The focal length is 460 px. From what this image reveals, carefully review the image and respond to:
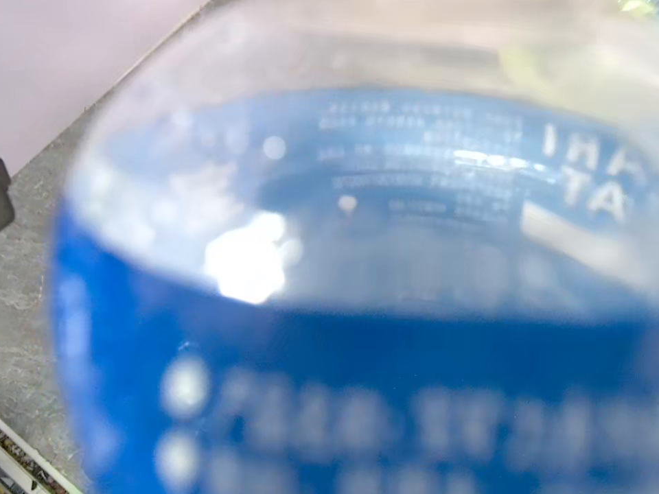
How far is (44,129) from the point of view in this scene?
1.981 feet

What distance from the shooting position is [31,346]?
0.489 metres

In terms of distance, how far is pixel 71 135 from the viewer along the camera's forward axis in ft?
1.998

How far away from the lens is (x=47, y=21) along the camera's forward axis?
573 mm

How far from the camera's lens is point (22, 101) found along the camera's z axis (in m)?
0.590

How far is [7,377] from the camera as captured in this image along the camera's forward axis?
47.8cm

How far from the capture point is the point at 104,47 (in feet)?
2.100

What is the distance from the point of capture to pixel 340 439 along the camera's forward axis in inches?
7.14

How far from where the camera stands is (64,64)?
61.0 centimetres
